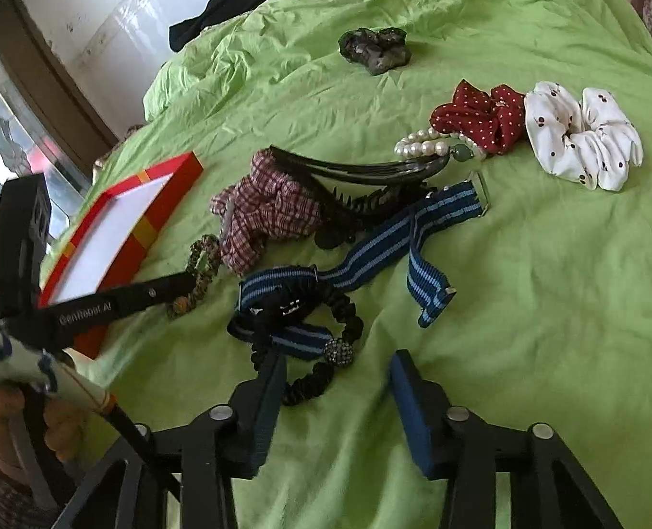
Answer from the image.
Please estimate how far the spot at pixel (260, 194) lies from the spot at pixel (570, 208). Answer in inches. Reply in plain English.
The Euclidean distance from the spot at pixel (260, 194) to the spot at pixel (570, 208) measures 7.5 in.
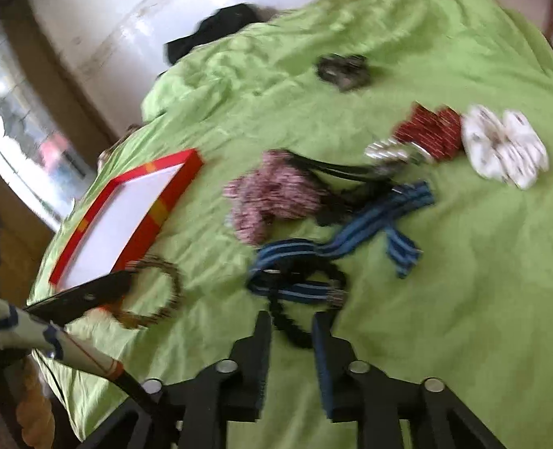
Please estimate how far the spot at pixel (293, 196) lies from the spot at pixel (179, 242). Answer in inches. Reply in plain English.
The Euclidean distance from the spot at pixel (293, 196) to the spot at pixel (179, 242) measures 5.4 in.
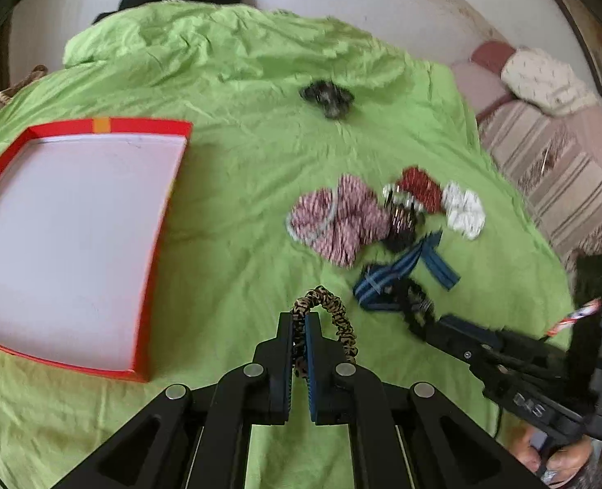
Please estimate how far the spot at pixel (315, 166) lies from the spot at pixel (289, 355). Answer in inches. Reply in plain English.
The Euclidean distance from the spot at pixel (315, 166) to the spot at pixel (289, 355) measures 9.9 in.
